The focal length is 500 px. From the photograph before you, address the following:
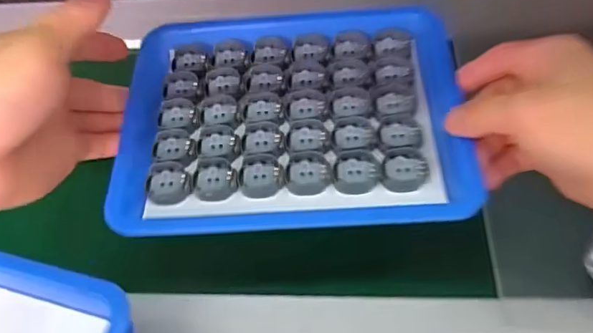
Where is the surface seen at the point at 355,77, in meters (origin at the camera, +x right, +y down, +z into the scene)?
(0.041, -0.062, 0.349)

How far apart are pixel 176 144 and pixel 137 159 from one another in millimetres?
27

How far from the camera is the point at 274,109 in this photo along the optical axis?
0.337 meters

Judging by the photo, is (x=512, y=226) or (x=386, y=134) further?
(x=512, y=226)

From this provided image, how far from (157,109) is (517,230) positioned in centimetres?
29.5

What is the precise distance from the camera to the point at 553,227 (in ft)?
1.262

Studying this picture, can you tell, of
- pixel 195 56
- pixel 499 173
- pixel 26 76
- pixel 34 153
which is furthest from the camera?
pixel 195 56

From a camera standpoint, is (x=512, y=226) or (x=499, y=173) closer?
(x=499, y=173)

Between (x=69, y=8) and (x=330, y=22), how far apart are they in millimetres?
194

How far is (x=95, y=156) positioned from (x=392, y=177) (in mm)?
185

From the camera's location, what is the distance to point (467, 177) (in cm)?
28.9

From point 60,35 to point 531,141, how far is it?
23.5cm

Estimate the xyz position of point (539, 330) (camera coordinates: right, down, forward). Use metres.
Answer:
(0.187, 0.126, 0.384)

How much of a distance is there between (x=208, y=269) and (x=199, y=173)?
0.136 m

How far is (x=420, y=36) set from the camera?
1.154 ft

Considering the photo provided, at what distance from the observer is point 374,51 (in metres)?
0.357

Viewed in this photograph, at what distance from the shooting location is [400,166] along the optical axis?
0.306 m

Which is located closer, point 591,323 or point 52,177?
point 52,177

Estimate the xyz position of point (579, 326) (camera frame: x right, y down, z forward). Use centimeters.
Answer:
(20.8, 11.8, 36.7)

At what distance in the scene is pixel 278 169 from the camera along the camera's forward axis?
0.310 meters

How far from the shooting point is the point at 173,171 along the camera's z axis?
12.39 inches

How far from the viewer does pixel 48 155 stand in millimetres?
259

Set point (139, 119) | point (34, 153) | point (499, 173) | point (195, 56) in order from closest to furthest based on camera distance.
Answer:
point (34, 153), point (499, 173), point (139, 119), point (195, 56)
